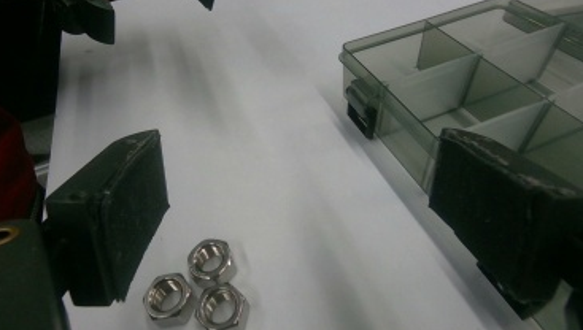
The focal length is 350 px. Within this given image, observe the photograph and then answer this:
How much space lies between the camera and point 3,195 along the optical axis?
0.23m

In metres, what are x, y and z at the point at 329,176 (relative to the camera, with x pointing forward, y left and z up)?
(0.208, -0.022, -0.007)

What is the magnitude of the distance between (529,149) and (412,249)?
0.294 feet

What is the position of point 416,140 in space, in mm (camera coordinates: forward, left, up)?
(178, -63, 13)

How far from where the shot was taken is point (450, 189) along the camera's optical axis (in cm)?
9.5

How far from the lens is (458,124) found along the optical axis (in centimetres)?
22.7

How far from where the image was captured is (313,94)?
0.26 m

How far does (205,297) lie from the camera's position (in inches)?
6.17

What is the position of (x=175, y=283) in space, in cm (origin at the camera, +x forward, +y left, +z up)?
(16.4, 5.6, -5.7)

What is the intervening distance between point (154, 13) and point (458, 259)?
1.249 feet

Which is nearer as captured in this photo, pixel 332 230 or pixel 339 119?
pixel 332 230

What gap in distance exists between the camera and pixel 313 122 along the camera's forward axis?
24.0cm

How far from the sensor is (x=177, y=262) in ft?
0.59

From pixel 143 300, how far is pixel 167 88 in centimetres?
18.2

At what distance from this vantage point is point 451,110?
0.23 meters

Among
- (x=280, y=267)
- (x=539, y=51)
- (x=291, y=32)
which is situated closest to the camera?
(x=280, y=267)

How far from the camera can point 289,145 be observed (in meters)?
0.23

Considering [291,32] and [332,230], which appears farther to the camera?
[291,32]

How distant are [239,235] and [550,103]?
0.560 ft

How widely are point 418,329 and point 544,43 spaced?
194 millimetres

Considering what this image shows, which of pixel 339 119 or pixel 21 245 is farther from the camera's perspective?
pixel 339 119

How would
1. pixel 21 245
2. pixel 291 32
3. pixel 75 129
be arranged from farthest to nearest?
pixel 291 32 > pixel 75 129 > pixel 21 245

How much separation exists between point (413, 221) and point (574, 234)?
0.374ft
